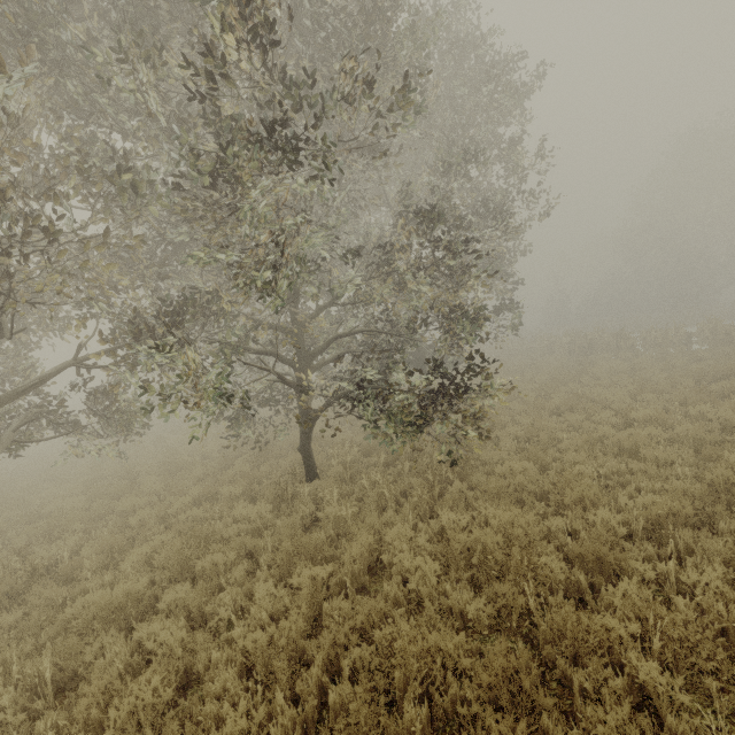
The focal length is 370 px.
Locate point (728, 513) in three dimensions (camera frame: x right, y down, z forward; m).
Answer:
(5.60, 2.27, 5.70)

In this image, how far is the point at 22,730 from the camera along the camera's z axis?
4105mm

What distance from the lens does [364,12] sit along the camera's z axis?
697 centimetres

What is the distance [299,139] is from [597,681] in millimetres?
6453

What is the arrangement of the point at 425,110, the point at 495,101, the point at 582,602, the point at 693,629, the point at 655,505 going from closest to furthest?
the point at 693,629, the point at 582,602, the point at 425,110, the point at 655,505, the point at 495,101

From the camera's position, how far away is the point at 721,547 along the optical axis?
4.77 metres

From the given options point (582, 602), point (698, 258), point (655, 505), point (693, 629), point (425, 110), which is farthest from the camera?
point (698, 258)

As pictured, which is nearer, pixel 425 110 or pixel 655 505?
pixel 425 110

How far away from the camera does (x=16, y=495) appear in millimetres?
12328

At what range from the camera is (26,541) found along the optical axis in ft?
28.3

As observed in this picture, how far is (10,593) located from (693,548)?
1075 centimetres

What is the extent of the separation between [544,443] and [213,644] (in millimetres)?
8090

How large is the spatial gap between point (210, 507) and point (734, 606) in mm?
9112

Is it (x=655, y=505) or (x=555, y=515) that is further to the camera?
(x=555, y=515)

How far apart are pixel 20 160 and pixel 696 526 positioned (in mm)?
10725

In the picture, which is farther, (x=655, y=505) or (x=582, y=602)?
(x=655, y=505)

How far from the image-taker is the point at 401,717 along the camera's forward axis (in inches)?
141

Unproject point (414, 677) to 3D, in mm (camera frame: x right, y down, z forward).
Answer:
(454, 3022, 3588)

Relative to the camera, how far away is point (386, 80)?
7.65 meters

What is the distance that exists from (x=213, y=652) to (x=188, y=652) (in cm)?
48

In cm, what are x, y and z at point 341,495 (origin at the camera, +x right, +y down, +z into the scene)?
(-61, 303, 869)

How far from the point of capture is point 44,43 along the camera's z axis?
5.00m

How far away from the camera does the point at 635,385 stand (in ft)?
41.2
